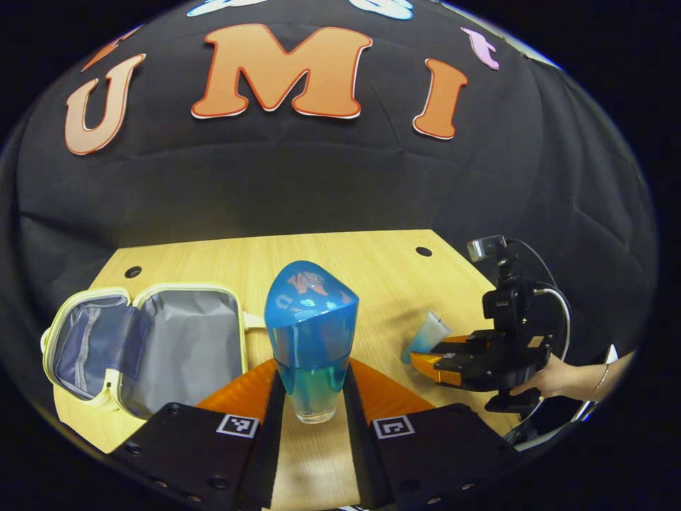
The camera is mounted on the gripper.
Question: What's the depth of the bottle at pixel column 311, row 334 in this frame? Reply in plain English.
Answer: That's 8.2cm.

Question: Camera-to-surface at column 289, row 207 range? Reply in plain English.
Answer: It's about 58.5cm away.

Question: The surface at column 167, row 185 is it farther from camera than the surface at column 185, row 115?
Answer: yes

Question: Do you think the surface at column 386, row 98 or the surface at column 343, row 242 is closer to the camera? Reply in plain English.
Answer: That would be the surface at column 386, row 98.

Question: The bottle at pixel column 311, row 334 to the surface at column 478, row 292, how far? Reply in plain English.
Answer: Roughly 62.1cm in a straight line.

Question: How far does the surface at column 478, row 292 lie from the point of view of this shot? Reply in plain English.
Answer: 55.0cm, roughly.

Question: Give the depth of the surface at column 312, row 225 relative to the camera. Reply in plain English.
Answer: 64.5cm, roughly.

